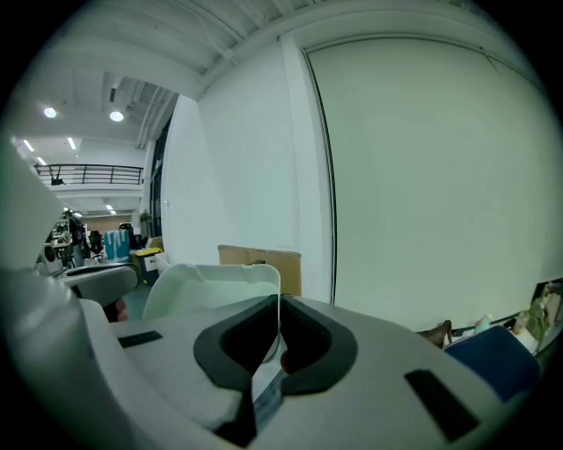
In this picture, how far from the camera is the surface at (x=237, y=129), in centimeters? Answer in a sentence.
The estimated depth of the surface at (x=237, y=129) from the camera is 77.7 cm.
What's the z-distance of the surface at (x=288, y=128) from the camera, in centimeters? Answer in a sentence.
From where the picture was taken, the surface at (x=288, y=128) is about 58.9 cm away.
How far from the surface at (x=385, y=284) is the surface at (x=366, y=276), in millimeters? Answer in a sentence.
The vector from the surface at (x=366, y=276) to the surface at (x=385, y=284) has a length of 111 mm.
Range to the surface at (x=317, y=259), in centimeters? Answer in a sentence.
The surface at (x=317, y=259) is at a depth of 51.5 cm.
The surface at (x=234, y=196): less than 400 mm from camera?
no
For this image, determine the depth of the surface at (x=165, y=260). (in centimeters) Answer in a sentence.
In camera coordinates, the surface at (x=165, y=260) has a depth of 167.9 cm.
